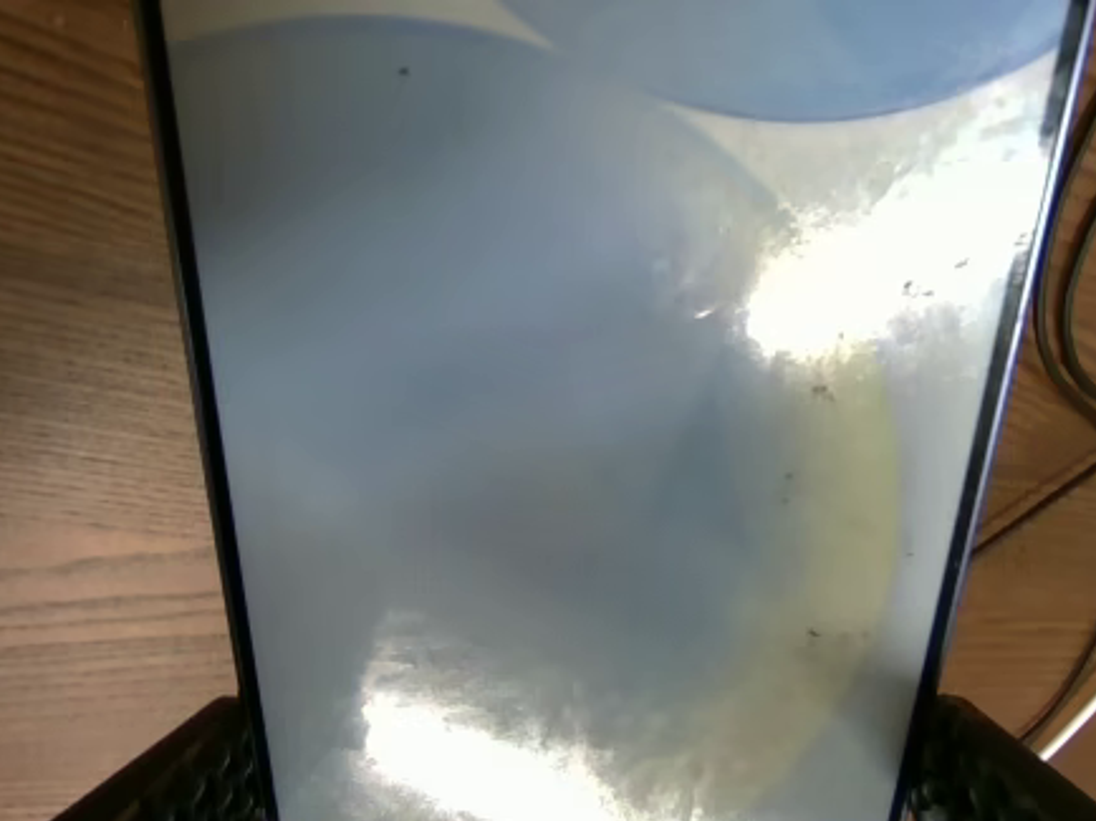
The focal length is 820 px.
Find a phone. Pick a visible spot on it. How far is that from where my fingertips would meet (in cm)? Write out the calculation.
Where the fingertips would meet: pixel (547, 747), depth ≈ 9.5 cm
Phone: pixel (607, 248), depth ≈ 7.7 cm
Forward = object depth − fingertip depth = 7.7 − 9.5 = -1.8 cm
Right of the fingertips ≈ 0.6 cm
Down from the fingertips ≈ -5.3 cm
Straight-line distance = √(forward² + right² + down²) = √((-1.8)² + 0.6² + (-5.3)²) = 5.6 cm
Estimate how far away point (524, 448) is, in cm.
8.2
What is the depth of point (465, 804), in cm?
9.6
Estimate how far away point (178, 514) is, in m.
0.274
